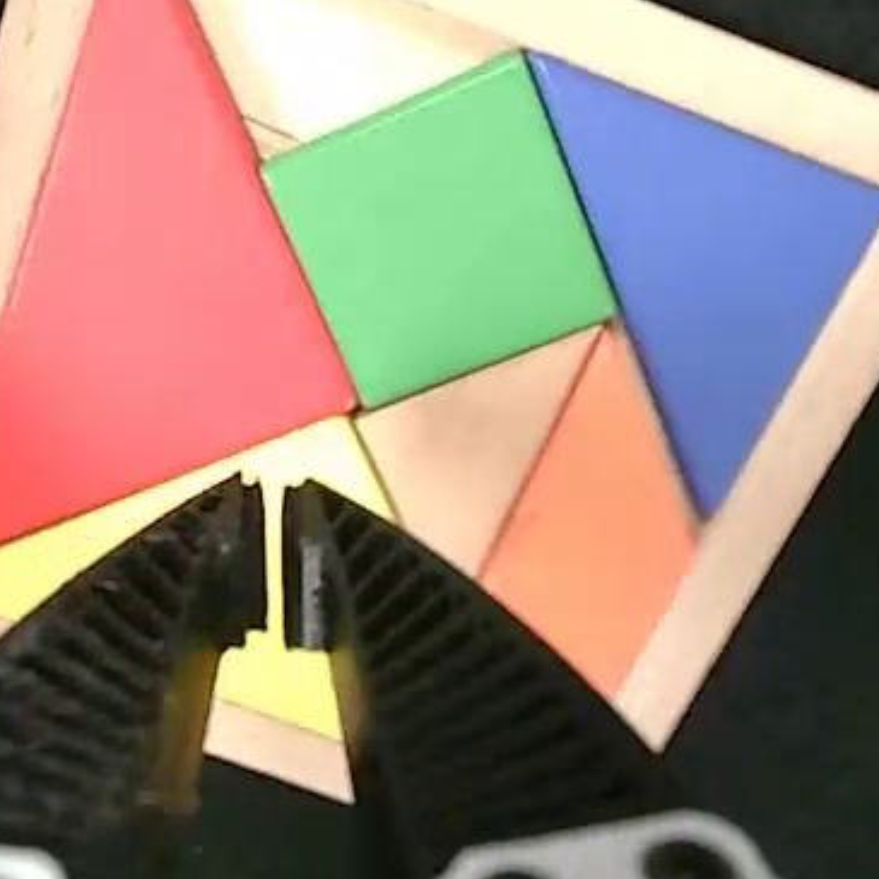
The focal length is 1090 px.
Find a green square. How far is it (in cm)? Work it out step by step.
Pixel: (434, 225)
Edge pixels: (312, 282), (570, 181)
Size in the image = √((570 − 312)² + (282 − 181)²) = 277 px
True size ≈ 3.5 cm
Distance from the camera = focal length × true size / size in the image = 1090 × 3.5 / 277 = 13.8 cm
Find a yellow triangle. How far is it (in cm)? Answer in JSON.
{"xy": [6, 581], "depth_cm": 16.1}
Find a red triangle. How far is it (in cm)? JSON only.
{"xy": [160, 345], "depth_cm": 14.7}
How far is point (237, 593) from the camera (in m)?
0.122
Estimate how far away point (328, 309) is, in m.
0.144
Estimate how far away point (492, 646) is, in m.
0.101
